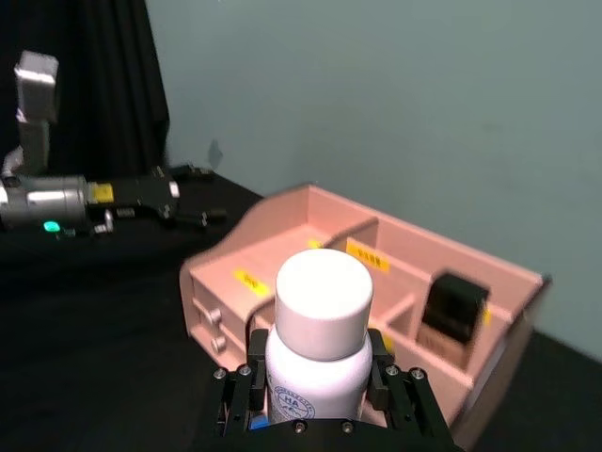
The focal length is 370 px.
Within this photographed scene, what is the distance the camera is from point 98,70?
90.8 centimetres

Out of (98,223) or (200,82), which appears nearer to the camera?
(98,223)

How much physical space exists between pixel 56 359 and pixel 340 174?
0.461 m

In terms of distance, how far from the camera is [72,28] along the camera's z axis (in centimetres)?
89.7

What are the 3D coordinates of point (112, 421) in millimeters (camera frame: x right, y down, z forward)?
(-162, 170, 320)

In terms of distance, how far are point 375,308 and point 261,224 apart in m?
0.160

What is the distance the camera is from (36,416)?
0.320 meters

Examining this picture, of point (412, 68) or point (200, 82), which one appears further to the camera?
point (200, 82)

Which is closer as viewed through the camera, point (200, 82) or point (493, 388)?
point (493, 388)

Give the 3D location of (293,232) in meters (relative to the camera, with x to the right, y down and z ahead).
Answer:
(-0.006, 0.007, 0.469)

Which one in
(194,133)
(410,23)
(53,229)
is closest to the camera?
(53,229)

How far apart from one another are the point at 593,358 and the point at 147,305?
0.516 m

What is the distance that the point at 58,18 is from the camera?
87.5cm

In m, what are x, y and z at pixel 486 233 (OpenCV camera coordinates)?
(0.240, 0.009, 0.470)

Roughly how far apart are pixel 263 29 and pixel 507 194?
0.492 m

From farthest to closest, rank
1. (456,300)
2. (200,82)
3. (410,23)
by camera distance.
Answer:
(200,82) > (410,23) > (456,300)

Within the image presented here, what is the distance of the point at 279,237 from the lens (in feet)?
1.493

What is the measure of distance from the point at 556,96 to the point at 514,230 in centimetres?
15.4

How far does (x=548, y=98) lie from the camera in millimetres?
383

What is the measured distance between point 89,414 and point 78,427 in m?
0.012

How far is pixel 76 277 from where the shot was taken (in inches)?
19.85

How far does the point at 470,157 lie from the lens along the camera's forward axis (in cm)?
45.9

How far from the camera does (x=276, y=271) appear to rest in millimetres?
389
